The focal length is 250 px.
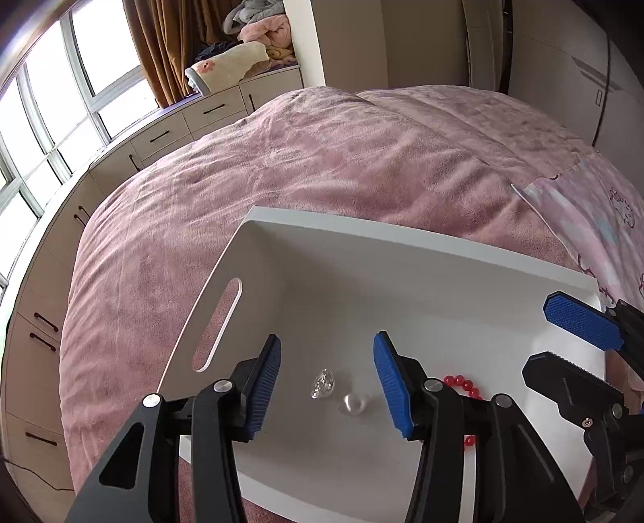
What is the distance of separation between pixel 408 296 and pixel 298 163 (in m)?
0.278

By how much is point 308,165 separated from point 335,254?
0.760 ft

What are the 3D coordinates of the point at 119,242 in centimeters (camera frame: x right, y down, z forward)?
(-38.3, -6.6, 34.0)

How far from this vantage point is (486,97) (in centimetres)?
59.7

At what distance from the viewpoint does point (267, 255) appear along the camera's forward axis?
207 millimetres

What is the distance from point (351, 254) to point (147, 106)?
2190 millimetres

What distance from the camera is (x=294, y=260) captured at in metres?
0.207

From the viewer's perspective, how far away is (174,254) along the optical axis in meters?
0.298

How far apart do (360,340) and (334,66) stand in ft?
4.177

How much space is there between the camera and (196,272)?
278 mm

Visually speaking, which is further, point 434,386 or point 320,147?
point 320,147

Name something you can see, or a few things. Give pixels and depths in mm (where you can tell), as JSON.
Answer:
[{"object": "clear earring", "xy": [323, 384]}, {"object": "pearl", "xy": [356, 402], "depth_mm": 188}, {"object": "white tray", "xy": [402, 249], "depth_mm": 150}]

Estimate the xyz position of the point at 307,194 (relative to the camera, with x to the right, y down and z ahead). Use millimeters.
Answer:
(-23, -111, 319)

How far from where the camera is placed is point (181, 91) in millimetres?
1128

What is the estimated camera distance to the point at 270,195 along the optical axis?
335 mm

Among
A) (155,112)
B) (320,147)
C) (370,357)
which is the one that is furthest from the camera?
(155,112)

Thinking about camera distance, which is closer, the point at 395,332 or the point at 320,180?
the point at 395,332

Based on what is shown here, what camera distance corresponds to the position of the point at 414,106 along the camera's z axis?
1.576 feet
